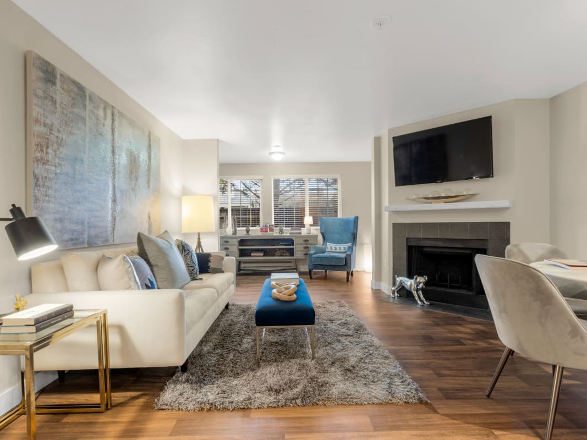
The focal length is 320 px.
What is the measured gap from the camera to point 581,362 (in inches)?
58.5

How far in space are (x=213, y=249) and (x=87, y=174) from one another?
2.61 meters

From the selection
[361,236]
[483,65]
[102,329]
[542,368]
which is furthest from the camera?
[361,236]

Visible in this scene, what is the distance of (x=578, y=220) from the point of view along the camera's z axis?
3.32 meters

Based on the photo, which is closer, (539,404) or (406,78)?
(539,404)

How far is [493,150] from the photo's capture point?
3846mm

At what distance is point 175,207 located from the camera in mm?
4565

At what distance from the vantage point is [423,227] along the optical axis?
4.44 meters

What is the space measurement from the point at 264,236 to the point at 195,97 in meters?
3.67

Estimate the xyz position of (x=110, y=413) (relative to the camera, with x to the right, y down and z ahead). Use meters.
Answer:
(-1.01, 1.07, 1.76)

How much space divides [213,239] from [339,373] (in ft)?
10.7

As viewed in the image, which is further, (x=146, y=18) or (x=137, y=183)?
(x=137, y=183)

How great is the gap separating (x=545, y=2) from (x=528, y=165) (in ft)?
7.10

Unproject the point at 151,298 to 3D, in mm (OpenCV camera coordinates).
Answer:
(-852, 468, 1904)

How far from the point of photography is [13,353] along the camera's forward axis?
1.26 meters

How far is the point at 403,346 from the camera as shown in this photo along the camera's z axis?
273 centimetres

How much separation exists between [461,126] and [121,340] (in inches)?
164

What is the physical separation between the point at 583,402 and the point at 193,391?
2.29 m

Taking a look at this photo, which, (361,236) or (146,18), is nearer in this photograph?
(146,18)

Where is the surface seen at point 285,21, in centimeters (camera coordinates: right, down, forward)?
(-5, -130, 211)

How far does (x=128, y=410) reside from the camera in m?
1.79

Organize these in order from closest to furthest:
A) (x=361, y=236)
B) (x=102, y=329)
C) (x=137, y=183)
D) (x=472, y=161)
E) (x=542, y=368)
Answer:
(x=102, y=329) → (x=542, y=368) → (x=137, y=183) → (x=472, y=161) → (x=361, y=236)

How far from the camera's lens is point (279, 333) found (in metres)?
3.02
